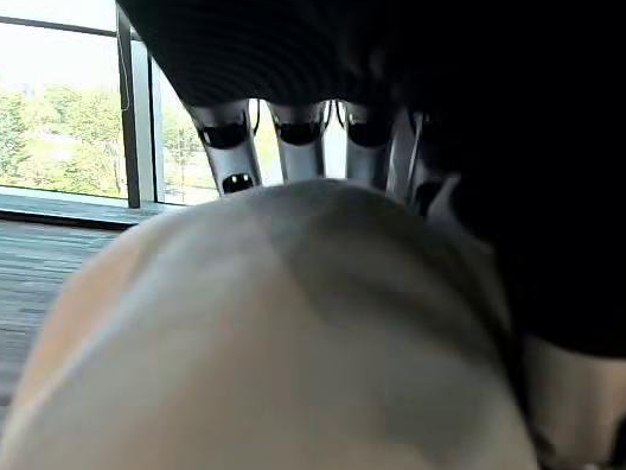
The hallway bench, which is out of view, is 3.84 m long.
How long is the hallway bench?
The hallway bench is 3.84 m long.

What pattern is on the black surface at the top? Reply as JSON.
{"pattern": "fine wavy lines"}

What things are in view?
In view are a window, trees outside, a floor, silver and black gripper fingers, a large blurry pale object and a dark surface.

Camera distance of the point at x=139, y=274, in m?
About 0.08 m

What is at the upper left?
It is a large window with green trees outside.

